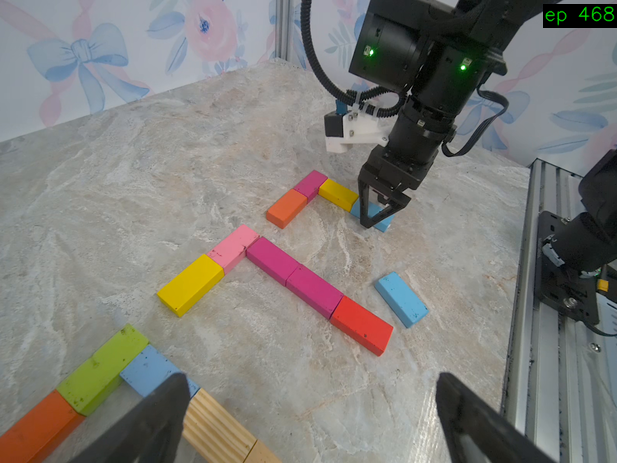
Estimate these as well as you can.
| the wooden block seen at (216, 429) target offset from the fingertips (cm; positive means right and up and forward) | [-7.4, -12.6, 5.3] |
